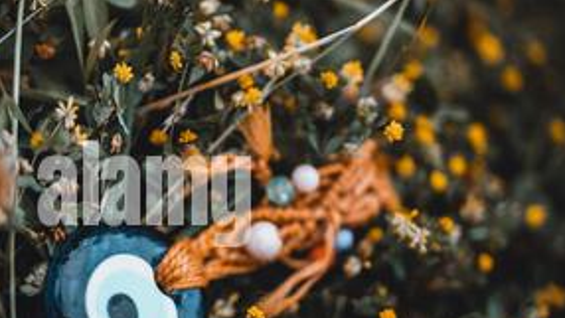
[request] Pixel x=483, y=42 and the blue glass bead near x=119, y=309: which is further from the camera?
(A) pixel x=483, y=42
(B) the blue glass bead near x=119, y=309
[reply] (A) pixel x=483, y=42
[request] depth of the orange macrame cord near x=293, y=222
(A) 171 mm
(B) 821 mm
(C) 375 mm
(D) 78 mm
[reply] (C) 375 mm
[request] Depth of pixel x=72, y=36 from the viewer?
(A) 219 mm
(B) 382 mm
[reply] (B) 382 mm
[request] Is the camera more than 490 mm away from pixel x=238, y=83?
(A) No
(B) Yes
[reply] (A) No
[request] Estimate how far from the lens pixel x=324, y=216 is.
(A) 377 mm
(B) 142 mm
(C) 231 mm
(D) 87 mm
[reply] (A) 377 mm
